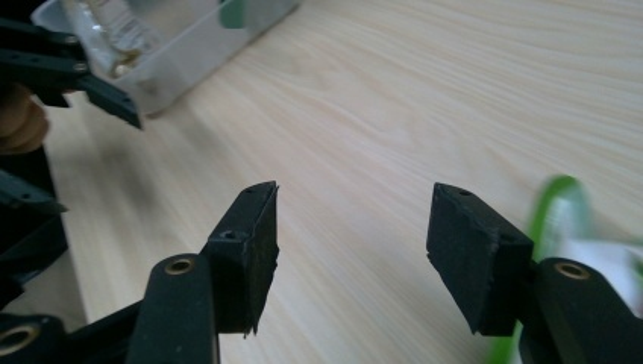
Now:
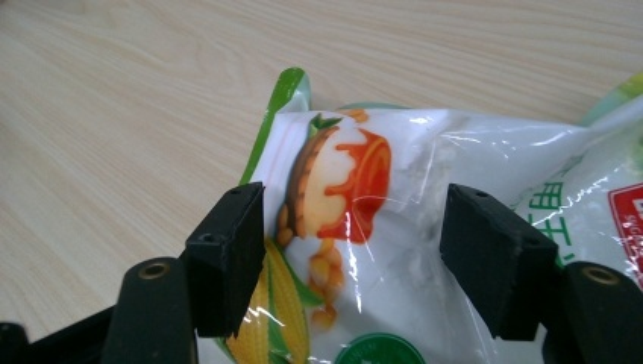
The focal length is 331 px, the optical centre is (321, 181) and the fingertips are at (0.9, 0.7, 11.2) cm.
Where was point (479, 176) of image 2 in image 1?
out of view
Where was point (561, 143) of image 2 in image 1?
out of view
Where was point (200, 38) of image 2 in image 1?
[413, 110]
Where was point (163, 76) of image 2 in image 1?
[377, 146]
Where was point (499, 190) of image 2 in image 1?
out of view
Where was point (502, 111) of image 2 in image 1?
out of view
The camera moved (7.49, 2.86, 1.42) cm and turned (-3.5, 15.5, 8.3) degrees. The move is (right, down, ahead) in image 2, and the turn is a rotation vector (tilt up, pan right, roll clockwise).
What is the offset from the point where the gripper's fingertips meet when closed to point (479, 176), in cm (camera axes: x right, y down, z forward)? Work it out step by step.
Same point in image 1: out of view, so can't triangulate
Depth: about 11.4 cm
Right of the camera = (x - centre x) * depth / focal length = (479 - 321) * 11.4 / 331 = 5.4 cm
Down from the camera = (y - centre y) * depth / focal length = (176 - 181) * 11.4 / 331 = -0.2 cm
Offset = (right, down, depth) - fingertips = (5.4, -0.2, 11.4) - (0.9, 0.7, 11.2) = (4.5, -0.9, 0.2) cm
Would the fingertips close on that exact spot? maybe
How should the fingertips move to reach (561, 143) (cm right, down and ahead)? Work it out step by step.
Same point in image 1: out of view, so can't triangulate
Depth: about 11.3 cm
Right of the camera = (x - centre x) * depth / focal length = (561 - 321) * 11.3 / 331 = 8.2 cm
Down from the camera = (y - centre y) * depth / focal length = (143 - 181) * 11.3 / 331 = -1.3 cm
Offset = (right, down, depth) - fingertips = (8.2, -1.3, 11.3) - (0.9, 0.7, 11.2) = (7.3, -2.0, 0.1) cm
Would the fingertips close on that exact spot? no
